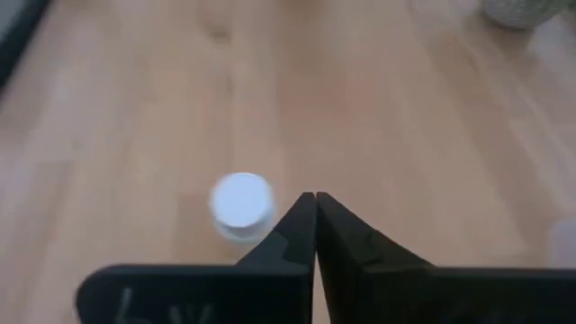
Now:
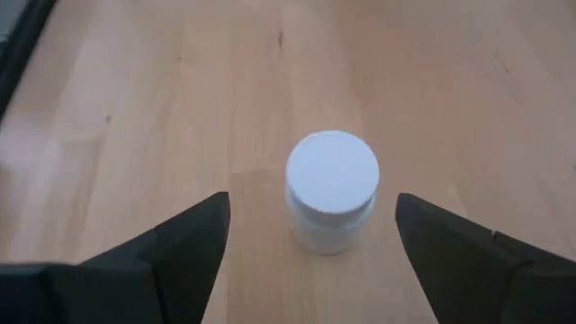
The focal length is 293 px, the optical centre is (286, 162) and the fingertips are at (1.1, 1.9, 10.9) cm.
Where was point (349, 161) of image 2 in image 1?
[252, 194]
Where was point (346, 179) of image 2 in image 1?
[249, 205]
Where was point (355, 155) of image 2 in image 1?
[253, 192]
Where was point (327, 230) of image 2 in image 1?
[237, 239]
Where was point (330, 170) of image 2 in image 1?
[240, 199]
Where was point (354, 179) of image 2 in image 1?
[253, 205]
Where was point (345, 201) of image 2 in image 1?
[246, 219]
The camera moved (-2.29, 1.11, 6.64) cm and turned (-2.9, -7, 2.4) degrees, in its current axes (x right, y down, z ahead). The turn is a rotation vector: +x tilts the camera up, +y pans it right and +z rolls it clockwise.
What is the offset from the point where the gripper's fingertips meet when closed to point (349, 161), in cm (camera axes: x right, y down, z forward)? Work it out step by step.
Same point in image 1: (252, 194)
Lens distortion: small
Without the rotation = (252, 194) rotated by (2.9, 7, -2.4) degrees = (289, 180)
Disparity in x = 289 - 349 = -60 px
Pixels from centre = 289 - 286 = 3 px
Depth = (focal length × move right - pixels from centre × move ahead) / disparity = (293 × (-2.29) - 3 × 6.64) / (-60) = (-670.97 - 19.92) / (-60) = -690.89 / (-60) = 11.5 cm
Right of the camera = (x - centre x) × depth / focal length = (349 - 286) × 11.5 / 293 = 2.5 cm
Down from the camera = (y - centre y) × depth / focal length = (161 - 162) × 11.5 / 293 = 0.0 cm
From the fingertips = (right, down, depth) - fingertips = (2.5, 0.0, 11.5) - (1.1, 1.9, 10.9) = (1.4, -1.9, 0.6) cm
Between the fingers? maybe
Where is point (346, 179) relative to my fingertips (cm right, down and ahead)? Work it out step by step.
Same point in image 1: (249, 205)
Lens distortion: small
Without the rotation = (249, 205) rotated by (2.9, 7, -2.4) degrees = (287, 190)
Disparity in x = 287 - 346 = -59 px
Pixels from centre = 287 - 286 = 1 px
Depth = (focal length × move right - pixels from centre × move ahead) / disparity = (293 × (-2.29) - 1 × 6.64) / (-59) = (-670.97 - 6.64) / (-59) = -677.61 / (-59) = 11.5 cm
Right of the camera = (x - centre x) × depth / focal length = (346 - 286) × 11.5 / 293 = 2.4 cm
Down from the camera = (y - centre y) × depth / focal length = (179 - 162) × 11.5 / 293 = 0.7 cm
From the fingertips = (right, down, depth) - fingertips = (2.4, 0.7, 11.5) - (1.1, 1.9, 10.9) = (1.3, -1.2, 0.6) cm
Between the fingers? maybe
